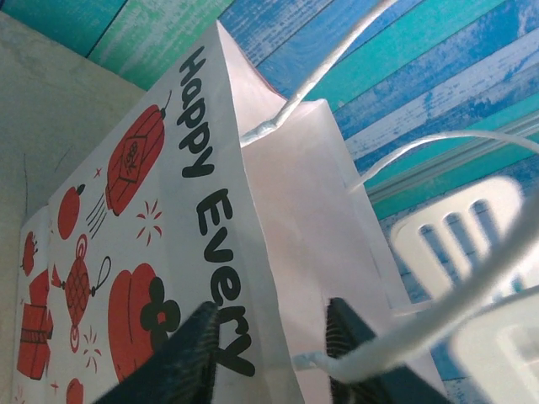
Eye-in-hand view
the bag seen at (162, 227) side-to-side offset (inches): left by 2.0
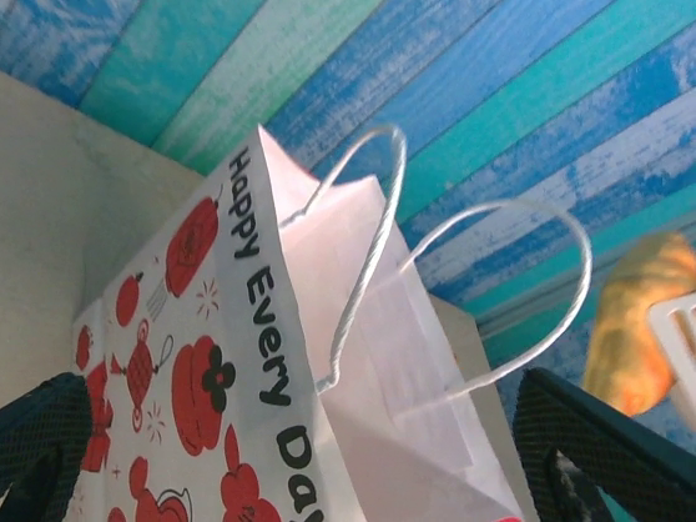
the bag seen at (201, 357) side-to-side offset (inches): left by 2.0
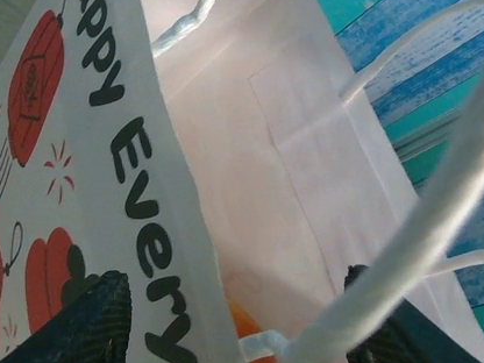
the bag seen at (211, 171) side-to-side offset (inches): left by 0.6
